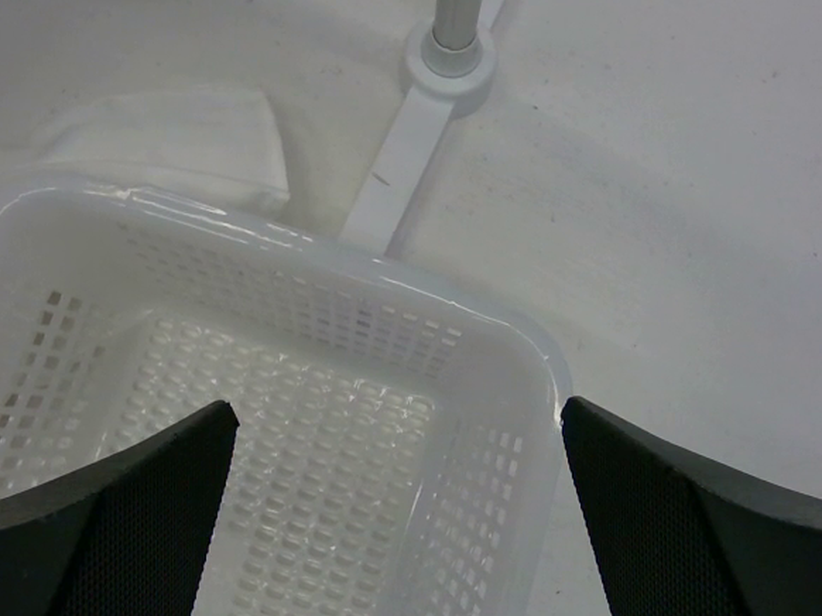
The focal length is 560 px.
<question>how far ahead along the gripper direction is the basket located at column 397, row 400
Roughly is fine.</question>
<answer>The basket located at column 397, row 400: 4 inches.</answer>
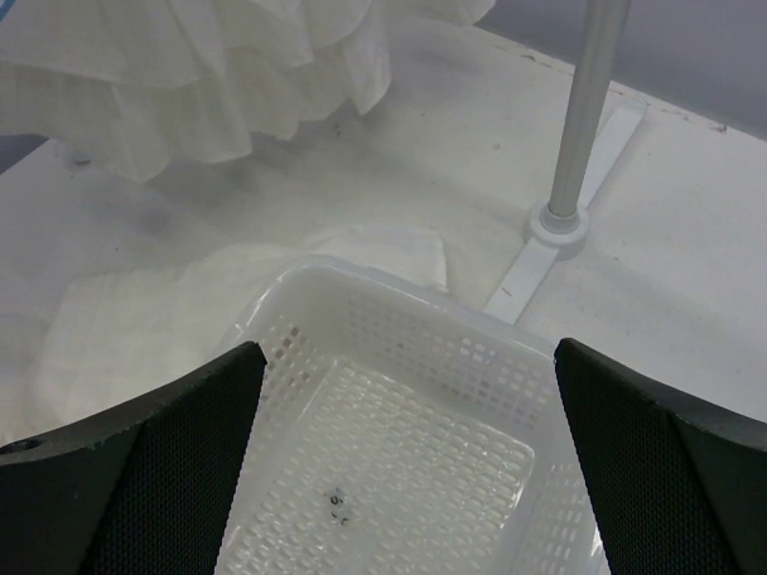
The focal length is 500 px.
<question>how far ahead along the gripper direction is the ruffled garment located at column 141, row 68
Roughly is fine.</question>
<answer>The ruffled garment located at column 141, row 68: 10 inches.</answer>
